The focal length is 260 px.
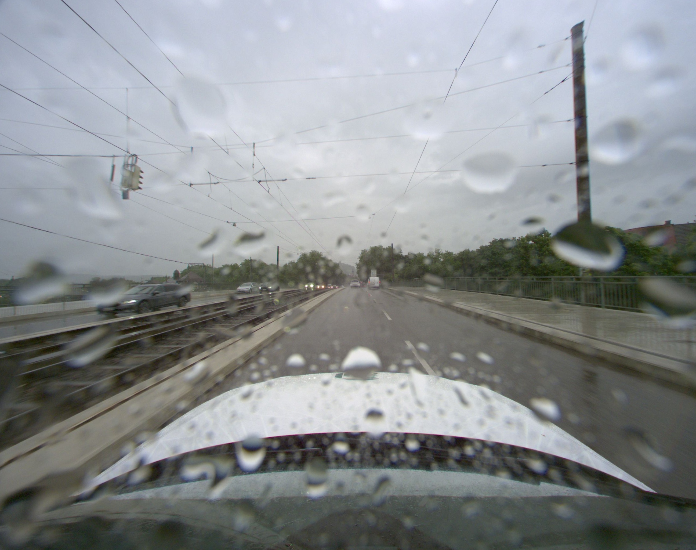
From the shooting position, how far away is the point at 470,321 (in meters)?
8.79

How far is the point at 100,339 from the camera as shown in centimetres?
651

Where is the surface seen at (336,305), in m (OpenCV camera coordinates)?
(-0.86, 1.70, 13.99)

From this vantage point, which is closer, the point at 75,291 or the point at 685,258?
the point at 75,291

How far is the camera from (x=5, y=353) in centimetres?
560

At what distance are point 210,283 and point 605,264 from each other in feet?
164

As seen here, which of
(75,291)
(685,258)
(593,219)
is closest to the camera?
(593,219)

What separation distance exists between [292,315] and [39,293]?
19.6m

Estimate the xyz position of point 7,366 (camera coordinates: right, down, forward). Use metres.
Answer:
(-5.81, 1.54, 4.38)

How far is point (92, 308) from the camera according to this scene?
51.6ft

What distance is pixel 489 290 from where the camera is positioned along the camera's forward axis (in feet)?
58.7

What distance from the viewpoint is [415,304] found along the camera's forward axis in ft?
47.6

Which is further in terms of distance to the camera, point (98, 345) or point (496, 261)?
point (496, 261)

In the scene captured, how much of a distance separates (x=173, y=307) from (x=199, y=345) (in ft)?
37.3

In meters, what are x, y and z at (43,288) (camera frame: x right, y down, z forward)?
(-20.25, 0.98, 17.06)

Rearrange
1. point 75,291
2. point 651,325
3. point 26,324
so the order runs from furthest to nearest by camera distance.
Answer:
1. point 75,291
2. point 26,324
3. point 651,325

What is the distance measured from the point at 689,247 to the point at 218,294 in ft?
190

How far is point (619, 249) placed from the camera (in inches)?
1148

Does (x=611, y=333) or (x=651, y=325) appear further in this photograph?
(x=651, y=325)

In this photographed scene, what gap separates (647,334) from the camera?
5.70 metres

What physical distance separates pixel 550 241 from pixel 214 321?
56382 mm

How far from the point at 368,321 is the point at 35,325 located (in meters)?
16.6

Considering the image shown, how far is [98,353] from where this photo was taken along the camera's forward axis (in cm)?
499
